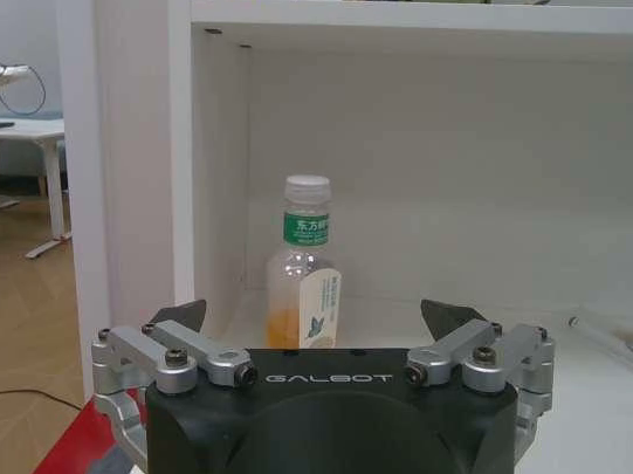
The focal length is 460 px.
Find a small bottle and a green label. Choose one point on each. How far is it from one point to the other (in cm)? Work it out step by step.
Small bottle: at (303, 279), depth ≈ 39.6 cm
Green label: at (303, 231), depth ≈ 40.0 cm
Gap in the image plane ≈ 4.1 cm
Depth gap = 40.0 − 39.6 = 0.4 cm
Straight-line distance = √(gap in the image plane² + depth gap²) = √(4.1² + 0.4²) = 4.1 cm
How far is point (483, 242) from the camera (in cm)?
60.7
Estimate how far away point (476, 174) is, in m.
0.59
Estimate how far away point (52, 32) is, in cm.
457.2
